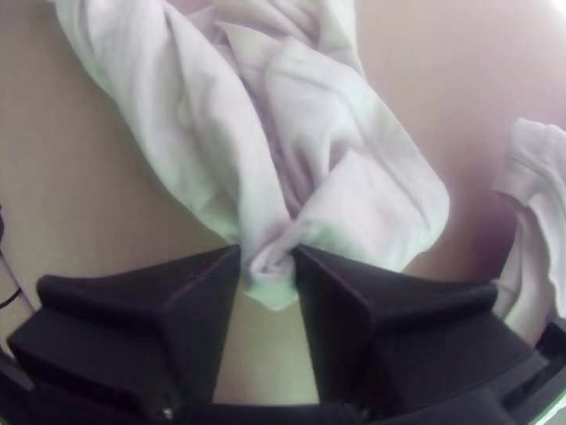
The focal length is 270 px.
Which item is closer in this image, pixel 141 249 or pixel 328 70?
pixel 328 70

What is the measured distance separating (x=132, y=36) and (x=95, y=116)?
0.07 metres

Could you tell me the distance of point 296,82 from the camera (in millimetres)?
128

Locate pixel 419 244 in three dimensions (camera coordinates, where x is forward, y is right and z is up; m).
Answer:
(0.133, 0.074, -0.019)

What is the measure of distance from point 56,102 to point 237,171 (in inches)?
7.47

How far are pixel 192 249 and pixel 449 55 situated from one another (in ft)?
0.76

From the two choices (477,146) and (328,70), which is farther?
(477,146)

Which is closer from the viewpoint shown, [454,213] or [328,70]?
[328,70]

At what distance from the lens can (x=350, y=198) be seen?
0.410 feet

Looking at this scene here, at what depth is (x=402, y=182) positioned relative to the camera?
13.2 cm

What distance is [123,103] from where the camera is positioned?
12.3cm

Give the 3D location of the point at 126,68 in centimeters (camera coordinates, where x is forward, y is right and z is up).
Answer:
(11.8, -8.9, 7.9)

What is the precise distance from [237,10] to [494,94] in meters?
0.20

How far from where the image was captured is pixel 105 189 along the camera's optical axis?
16.3 cm

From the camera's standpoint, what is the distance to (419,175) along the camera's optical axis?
0.437 feet

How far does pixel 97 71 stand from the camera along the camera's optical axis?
0.418 ft

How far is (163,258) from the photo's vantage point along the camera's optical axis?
16.7 centimetres

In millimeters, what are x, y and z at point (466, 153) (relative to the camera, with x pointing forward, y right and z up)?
(157, 131, 37)

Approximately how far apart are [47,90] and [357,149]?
10.31 inches

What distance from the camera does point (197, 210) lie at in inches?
5.28

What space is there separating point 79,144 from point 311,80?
6.95 inches
